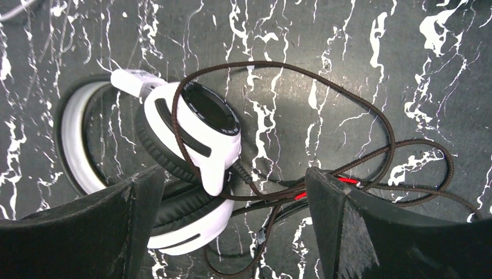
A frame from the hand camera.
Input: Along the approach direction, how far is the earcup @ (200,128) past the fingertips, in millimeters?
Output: roughly 56 mm
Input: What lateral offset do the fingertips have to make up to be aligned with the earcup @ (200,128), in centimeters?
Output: left by 2.8 cm
